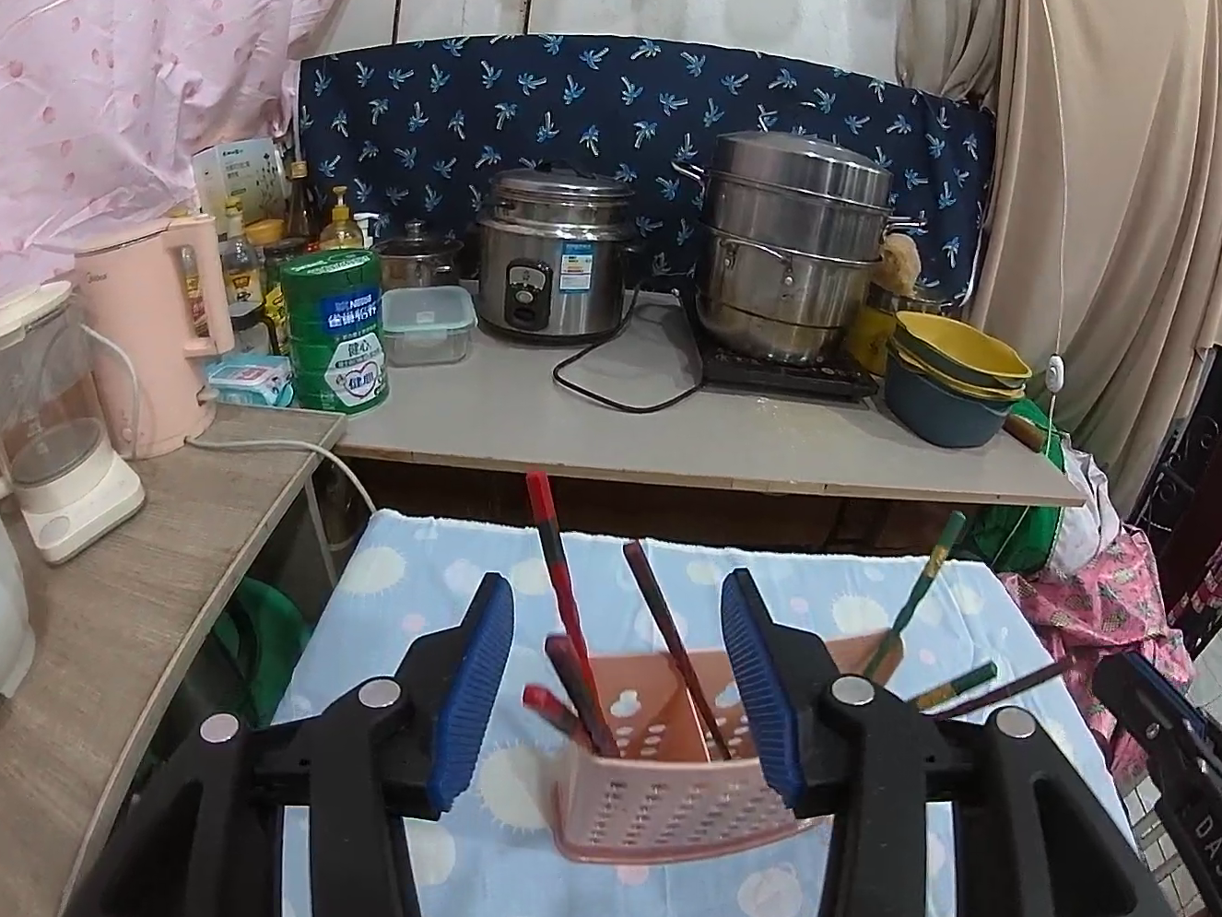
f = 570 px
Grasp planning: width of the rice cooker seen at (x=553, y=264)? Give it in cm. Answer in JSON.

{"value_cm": 22.6}

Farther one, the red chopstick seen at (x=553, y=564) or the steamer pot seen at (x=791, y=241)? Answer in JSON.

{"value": "steamer pot"}

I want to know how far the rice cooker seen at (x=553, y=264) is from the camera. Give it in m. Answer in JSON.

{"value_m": 0.805}

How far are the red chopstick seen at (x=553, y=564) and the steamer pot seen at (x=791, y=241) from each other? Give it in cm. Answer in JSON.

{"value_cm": 63.1}

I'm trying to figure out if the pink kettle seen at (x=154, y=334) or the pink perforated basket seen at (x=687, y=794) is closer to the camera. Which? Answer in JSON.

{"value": "pink perforated basket"}

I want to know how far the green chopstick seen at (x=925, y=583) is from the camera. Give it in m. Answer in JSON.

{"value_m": 0.275}

